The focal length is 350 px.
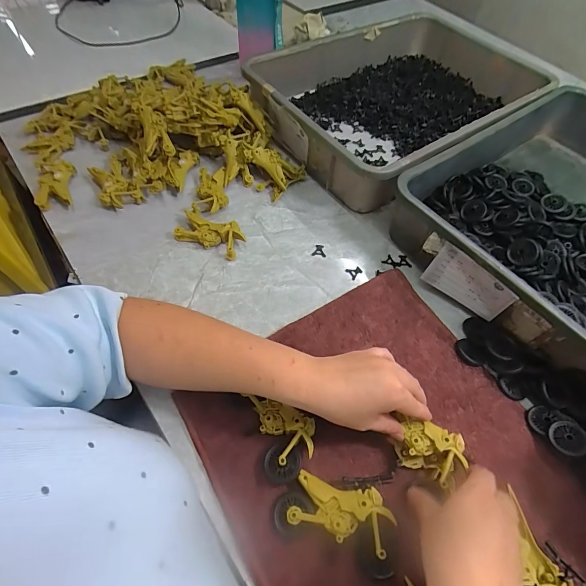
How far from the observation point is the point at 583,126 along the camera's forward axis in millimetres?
670

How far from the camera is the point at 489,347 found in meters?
0.428

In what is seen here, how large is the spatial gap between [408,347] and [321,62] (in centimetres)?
63.7

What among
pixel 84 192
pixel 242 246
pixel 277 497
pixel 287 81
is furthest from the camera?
pixel 287 81

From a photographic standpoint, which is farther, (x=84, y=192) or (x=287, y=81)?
(x=287, y=81)

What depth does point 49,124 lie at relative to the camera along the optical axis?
643mm

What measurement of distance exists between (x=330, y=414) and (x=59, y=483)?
0.666 feet

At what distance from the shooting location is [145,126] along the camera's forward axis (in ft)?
1.882

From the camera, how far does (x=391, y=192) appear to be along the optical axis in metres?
0.562

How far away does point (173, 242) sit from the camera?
20.60 inches

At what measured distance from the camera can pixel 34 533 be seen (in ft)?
0.615

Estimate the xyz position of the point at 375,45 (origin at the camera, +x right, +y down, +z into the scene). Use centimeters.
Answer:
(18.4, -54.9, 76.8)

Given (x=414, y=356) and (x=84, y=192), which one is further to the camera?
(x=84, y=192)

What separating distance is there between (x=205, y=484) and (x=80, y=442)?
0.508 ft

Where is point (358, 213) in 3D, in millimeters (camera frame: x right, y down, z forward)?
(108, -131, 575)

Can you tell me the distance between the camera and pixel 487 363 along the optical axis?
0.427 metres

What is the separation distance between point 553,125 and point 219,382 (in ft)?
2.717

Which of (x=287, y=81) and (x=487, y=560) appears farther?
(x=287, y=81)

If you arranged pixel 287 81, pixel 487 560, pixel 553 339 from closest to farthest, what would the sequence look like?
pixel 487 560 < pixel 553 339 < pixel 287 81

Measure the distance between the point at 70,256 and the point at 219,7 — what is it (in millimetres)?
1039

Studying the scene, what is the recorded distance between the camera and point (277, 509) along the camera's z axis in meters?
0.337

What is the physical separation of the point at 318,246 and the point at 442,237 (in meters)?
0.176

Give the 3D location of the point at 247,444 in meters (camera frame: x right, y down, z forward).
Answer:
(-0.048, 0.161, 0.372)
